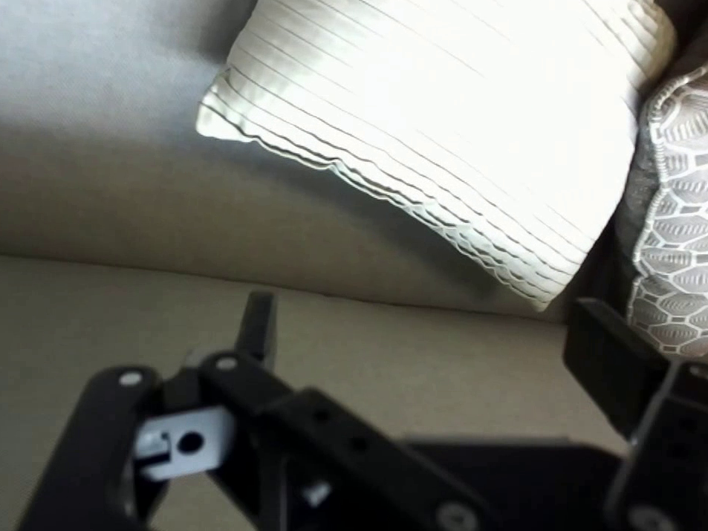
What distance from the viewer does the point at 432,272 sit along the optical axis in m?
0.590

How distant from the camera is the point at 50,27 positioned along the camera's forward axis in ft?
1.182

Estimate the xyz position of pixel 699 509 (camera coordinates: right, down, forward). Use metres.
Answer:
(0.045, 0.032, 0.075)

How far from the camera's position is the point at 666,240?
0.521 meters

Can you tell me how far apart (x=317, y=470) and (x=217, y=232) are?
406 millimetres

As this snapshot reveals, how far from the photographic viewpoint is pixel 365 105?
363mm

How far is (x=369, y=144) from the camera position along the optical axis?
38.4cm

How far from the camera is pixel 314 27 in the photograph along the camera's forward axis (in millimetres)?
345

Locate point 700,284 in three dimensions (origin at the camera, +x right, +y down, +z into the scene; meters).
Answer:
(0.345, 0.019, 0.576)

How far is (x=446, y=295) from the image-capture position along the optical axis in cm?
61.1

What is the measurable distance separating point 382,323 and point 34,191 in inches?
12.57

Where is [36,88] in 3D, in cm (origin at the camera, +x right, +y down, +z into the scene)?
(-22.6, -12.7, 37.2)

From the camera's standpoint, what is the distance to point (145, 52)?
38.7cm

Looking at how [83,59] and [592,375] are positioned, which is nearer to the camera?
[592,375]

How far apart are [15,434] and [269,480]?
0.790ft

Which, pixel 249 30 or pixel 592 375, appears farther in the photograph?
pixel 249 30

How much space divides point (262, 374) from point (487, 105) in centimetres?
31.7

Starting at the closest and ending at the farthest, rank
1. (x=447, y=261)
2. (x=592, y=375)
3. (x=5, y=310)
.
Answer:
(x=592, y=375) < (x=5, y=310) < (x=447, y=261)

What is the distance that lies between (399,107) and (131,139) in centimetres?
20.6

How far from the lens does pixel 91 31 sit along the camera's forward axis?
1.209 feet

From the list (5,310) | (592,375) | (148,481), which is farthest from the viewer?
(5,310)

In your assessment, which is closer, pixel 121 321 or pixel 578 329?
pixel 578 329

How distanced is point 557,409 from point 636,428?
40.3 centimetres
